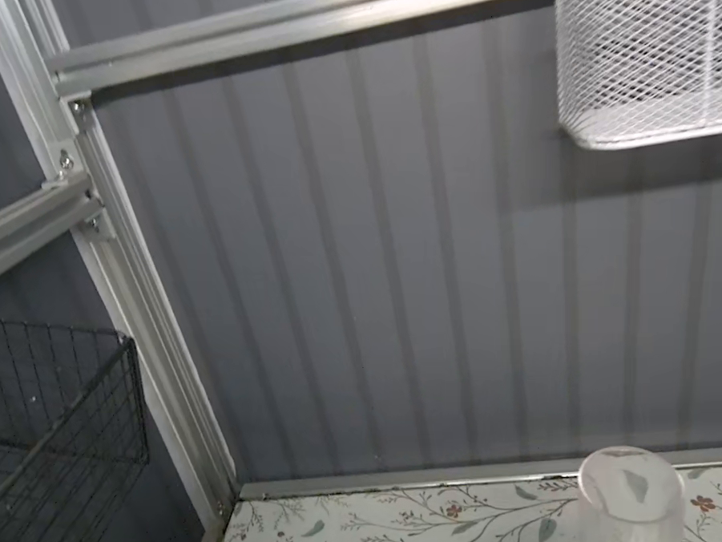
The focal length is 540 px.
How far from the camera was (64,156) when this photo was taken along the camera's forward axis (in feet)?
1.62

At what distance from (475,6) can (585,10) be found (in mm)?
123

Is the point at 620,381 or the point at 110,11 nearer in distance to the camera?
the point at 110,11

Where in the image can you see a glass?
(630, 511)

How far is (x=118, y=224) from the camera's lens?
1.758ft

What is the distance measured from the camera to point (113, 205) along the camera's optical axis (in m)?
0.53

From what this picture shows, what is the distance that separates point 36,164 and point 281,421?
1.168 feet

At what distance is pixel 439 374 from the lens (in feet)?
1.92

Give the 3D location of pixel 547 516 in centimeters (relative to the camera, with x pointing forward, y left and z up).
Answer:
(52.6, -18.8, -23.2)

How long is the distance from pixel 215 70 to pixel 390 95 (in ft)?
0.51

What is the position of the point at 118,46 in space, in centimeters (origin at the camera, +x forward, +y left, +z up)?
(46.4, 20.3, 17.4)

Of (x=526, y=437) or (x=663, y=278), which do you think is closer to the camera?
(x=663, y=278)

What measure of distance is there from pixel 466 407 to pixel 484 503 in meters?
0.10

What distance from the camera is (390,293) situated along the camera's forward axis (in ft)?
1.80

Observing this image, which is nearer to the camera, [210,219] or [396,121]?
[396,121]

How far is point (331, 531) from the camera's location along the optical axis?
0.57 meters

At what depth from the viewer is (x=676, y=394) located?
0.56m

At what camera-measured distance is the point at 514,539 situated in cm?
51.3
